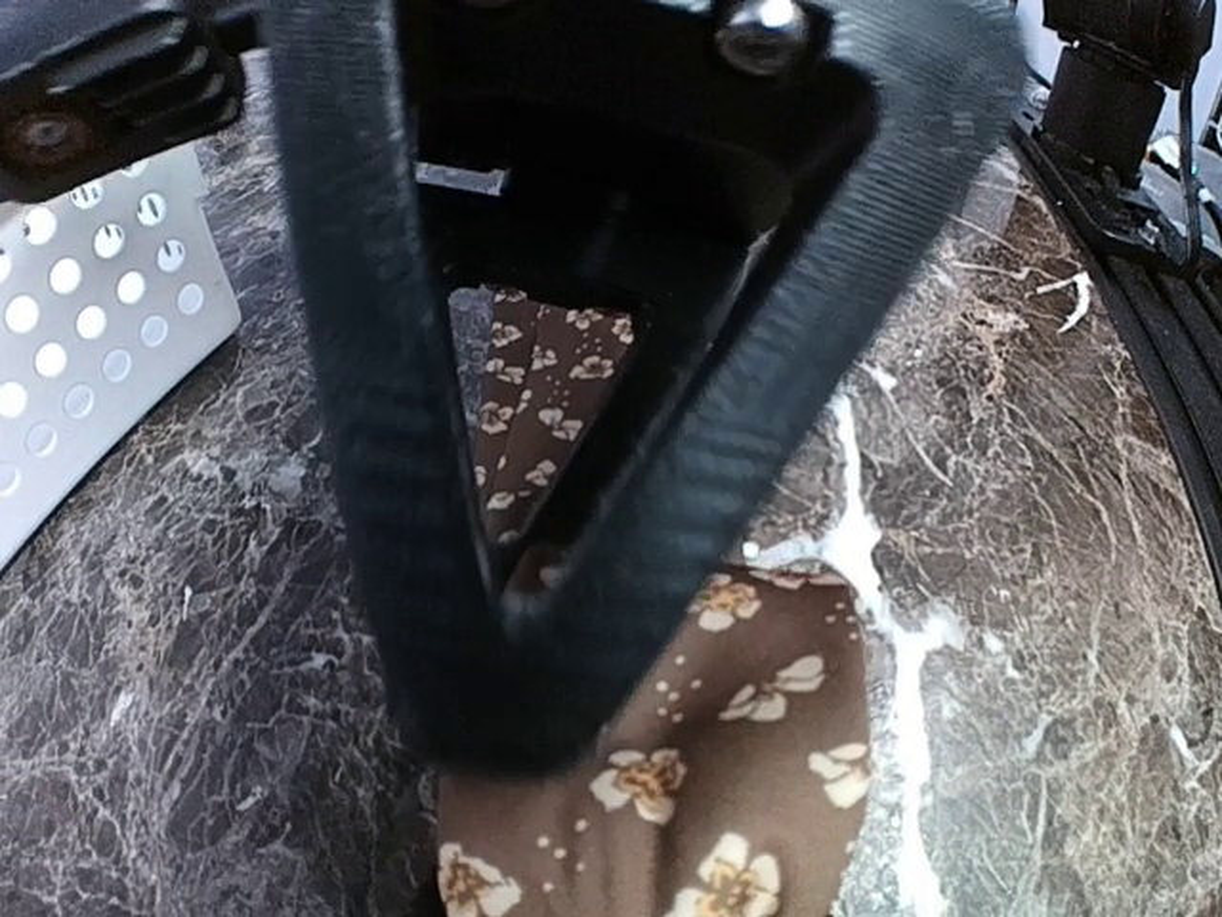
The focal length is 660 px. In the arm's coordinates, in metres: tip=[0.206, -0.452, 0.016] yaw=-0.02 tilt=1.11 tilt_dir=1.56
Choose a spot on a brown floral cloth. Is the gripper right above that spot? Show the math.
Brown floral cloth: at (715, 803)
Going straight down, the gripper lands at: (610, 808)
Error right in the picture ≈ 0.010 m
Error up in the picture ≈ -0.007 m
Picture right, in the arm's axes = (cos(yaw), sin(yaw)) = (cos(-0.02), sin(-0.02)) = (1.000, -0.020)
Picture up, in the arm's axes = (-sin(yaw), cos(yaw)) = (0.020, 1.000)
Move = error right × picture right + error up × picture up = 0.010 × (1.000, -0.020) + (-0.007) × (0.020, 1.000) = (0.010, -0.007) m
New position = tip + move = (0.206, -0.452) + (0.010, -0.007) = (0.216, -0.459) m
Distance to move = √(0.010² + (-0.007)²) = 0.012 m
Lined up (within 0.02 m)? 0.012 < 0.02, so yes
